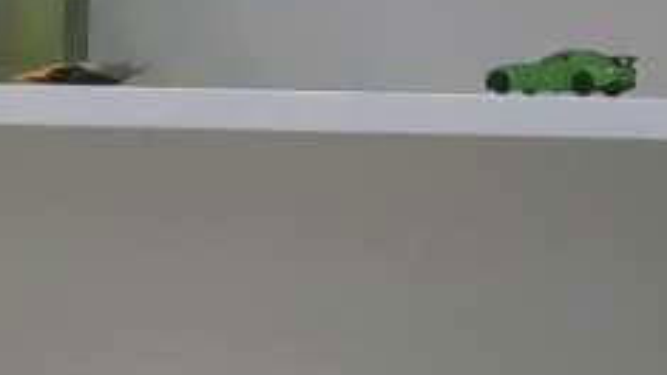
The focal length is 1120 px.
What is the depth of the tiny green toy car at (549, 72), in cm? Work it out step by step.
True size: about 7.8 cm
Opposite edges: (489, 72), (634, 72)
Apparent size = 634 - 489 = 145 px
Distance from the camera = focal length * true size / apparent size = 1120 * 7.8 / 145 = 60.2 cm
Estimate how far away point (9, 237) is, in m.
0.750
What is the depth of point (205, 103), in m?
0.498
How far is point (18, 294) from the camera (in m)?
0.753
